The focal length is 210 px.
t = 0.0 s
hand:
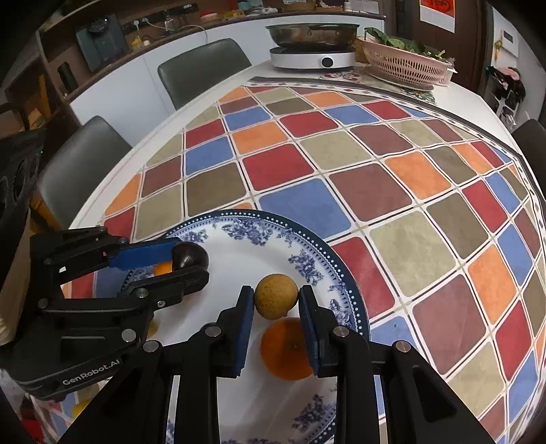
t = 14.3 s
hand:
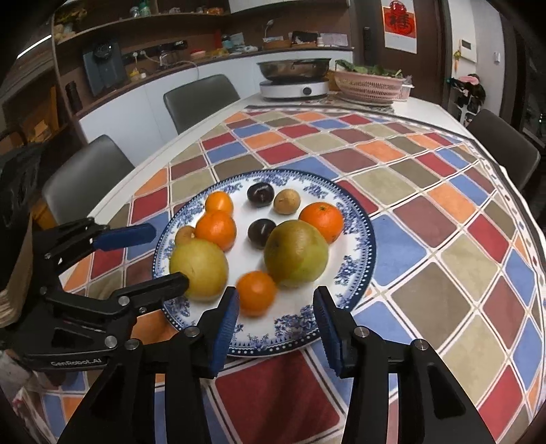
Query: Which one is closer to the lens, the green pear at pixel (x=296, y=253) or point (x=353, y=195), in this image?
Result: The green pear at pixel (x=296, y=253)
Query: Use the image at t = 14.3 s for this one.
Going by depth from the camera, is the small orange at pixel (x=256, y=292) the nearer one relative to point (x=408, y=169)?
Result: Yep
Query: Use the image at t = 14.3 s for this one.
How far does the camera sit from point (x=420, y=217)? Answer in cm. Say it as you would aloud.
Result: Twenty centimetres
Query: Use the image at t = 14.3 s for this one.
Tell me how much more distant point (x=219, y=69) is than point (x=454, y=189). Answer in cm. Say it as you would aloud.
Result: Eighty-nine centimetres
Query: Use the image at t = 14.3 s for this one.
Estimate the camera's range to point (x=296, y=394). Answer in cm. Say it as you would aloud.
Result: Eleven centimetres
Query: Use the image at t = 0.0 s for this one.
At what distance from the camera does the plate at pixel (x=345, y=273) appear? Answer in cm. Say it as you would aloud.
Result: Fourteen centimetres
